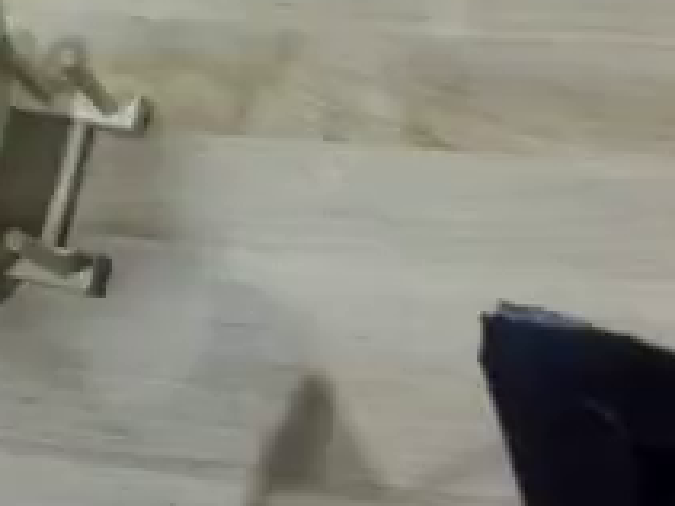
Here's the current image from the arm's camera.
camera-to-spot at pixel <414, 341> distance - 453 mm
camera range to the dish rack at <11, 177> - 474 mm
the spot at pixel <91, 401> camera range - 458 mm
depth of the spot at pixel <574, 113> - 466 mm
the dish rack at <11, 177> to the spot at pixel <497, 171> straight line - 196 mm
